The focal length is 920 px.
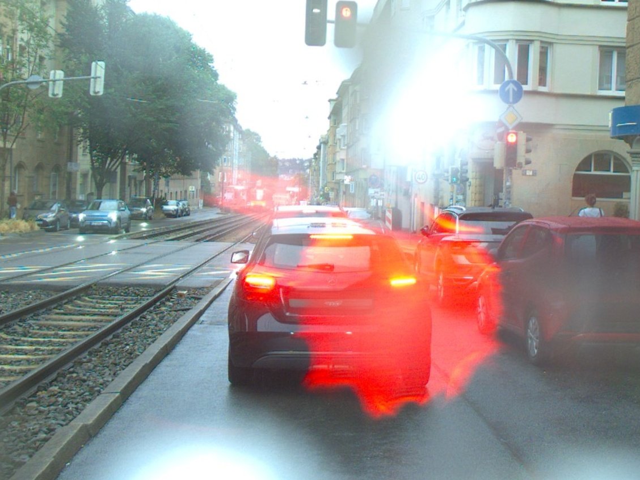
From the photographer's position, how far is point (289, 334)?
755cm

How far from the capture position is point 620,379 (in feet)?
28.5

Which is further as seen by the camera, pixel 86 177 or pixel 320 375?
pixel 86 177

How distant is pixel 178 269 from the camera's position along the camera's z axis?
20.6m

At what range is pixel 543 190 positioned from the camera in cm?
3440

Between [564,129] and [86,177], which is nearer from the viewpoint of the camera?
[564,129]

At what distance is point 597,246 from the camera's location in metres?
9.08

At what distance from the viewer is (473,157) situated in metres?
35.4

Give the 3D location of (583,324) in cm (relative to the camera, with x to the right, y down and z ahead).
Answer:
(261, 79, 907)

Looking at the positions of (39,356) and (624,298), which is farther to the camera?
(39,356)

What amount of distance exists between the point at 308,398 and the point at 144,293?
31.1 feet

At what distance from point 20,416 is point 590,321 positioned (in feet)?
17.5

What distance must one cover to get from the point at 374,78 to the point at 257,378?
66543 mm

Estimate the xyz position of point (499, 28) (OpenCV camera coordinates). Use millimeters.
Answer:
(6660, -7504, 33825)

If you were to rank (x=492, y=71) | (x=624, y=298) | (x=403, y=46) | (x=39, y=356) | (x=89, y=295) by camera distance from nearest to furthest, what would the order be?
(x=624, y=298) → (x=39, y=356) → (x=89, y=295) → (x=492, y=71) → (x=403, y=46)

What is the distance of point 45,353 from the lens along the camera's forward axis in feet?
33.6

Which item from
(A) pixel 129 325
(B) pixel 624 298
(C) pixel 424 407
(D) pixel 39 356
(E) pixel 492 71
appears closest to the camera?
(C) pixel 424 407

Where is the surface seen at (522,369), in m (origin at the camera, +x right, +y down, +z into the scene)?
(1.98, 1.20, 8.98)

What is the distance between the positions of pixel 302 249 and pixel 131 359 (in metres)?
2.32

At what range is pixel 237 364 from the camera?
7.57 m

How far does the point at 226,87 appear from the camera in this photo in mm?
79335

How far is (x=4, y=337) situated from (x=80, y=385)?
3.61 m

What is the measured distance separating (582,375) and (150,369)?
4.10 m
